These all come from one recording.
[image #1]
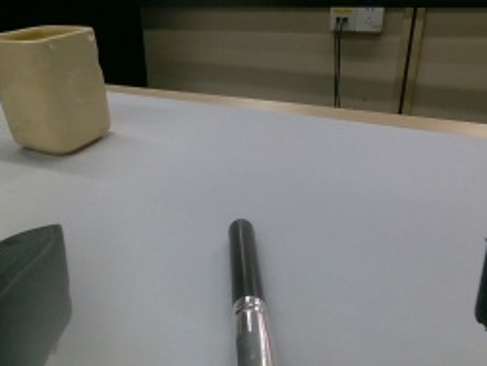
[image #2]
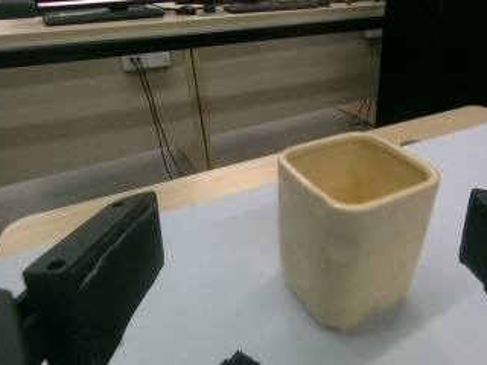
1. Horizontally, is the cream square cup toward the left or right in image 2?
Right.
